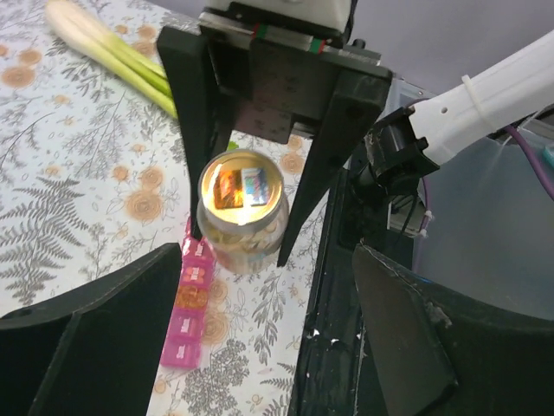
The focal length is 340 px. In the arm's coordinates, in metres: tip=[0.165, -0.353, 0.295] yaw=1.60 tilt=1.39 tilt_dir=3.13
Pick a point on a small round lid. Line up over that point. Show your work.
Small round lid: at (241, 181)
Where the gripper would land: (210, 341)
Offset right in the picture ≈ -0.014 m, ignoring height (the point only appears right of the landing spot because of the viewpoint)
Offset up in the picture ≈ 0.031 m
Picture right, in the arm's axes = (cos(yaw), sin(yaw)) = (cos(1.60), sin(1.60)) = (-0.029, 1.000)
Picture up, in the arm's axes = (-sin(yaw), cos(yaw)) = (-1.000, -0.029)
Move = offset right · picture right + offset up · picture up = -0.014 · (-0.029, 1.000) + 0.031 · (-1.000, -0.029) = (-0.031, -0.015) m
New position = tip + move = (0.165, -0.353) + (-0.031, -0.015) = (0.134, -0.368) m
Distance to move = √((-0.031)² + (-0.015)²) = 0.034 m
Lined up before moving (within 0.02 m)? 0.034 ≥ 0.02, so no
